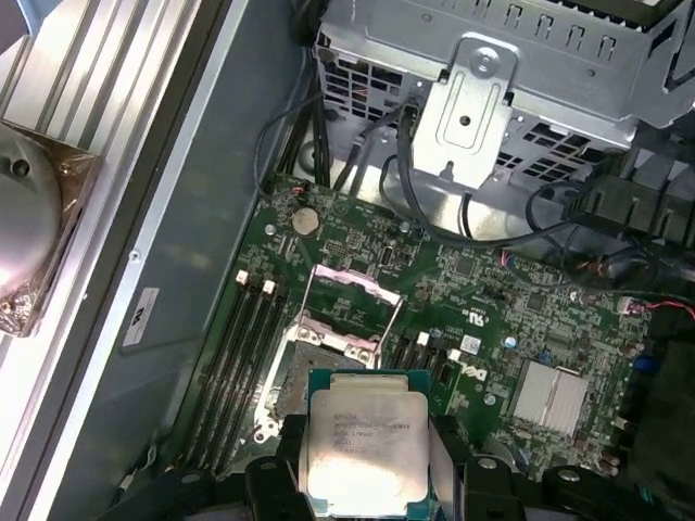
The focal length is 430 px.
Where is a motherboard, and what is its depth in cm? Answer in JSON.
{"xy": [394, 317], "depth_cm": 31.6}
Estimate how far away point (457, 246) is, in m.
0.315
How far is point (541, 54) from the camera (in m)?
0.247
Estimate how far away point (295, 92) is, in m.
0.327
